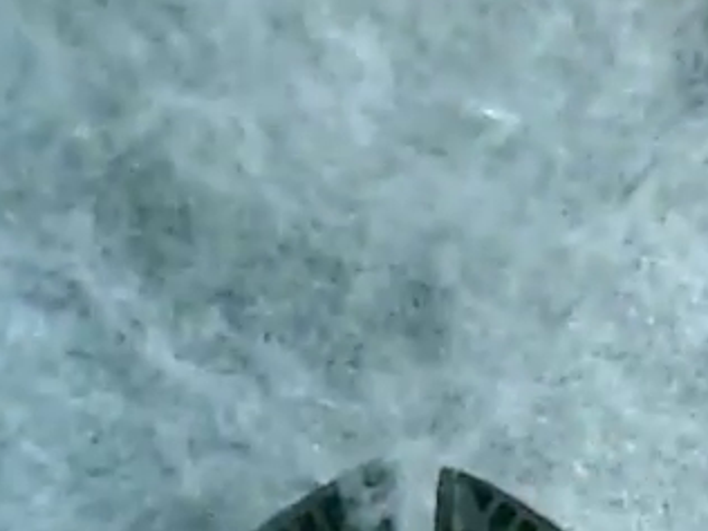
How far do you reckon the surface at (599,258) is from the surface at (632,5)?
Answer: About 0.036 m.
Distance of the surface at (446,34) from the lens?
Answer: I'd estimate 0.136 m.
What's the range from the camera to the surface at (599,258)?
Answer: Maybe 0.135 m.
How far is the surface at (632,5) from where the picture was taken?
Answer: Around 0.138 m.
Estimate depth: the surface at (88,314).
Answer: Somewhere near 0.128 m.
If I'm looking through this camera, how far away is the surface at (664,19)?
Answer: Maybe 0.139 m.
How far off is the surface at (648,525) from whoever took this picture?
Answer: It's 0.132 m away.
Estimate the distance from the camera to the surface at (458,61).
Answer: Roughly 0.136 m from the viewpoint.
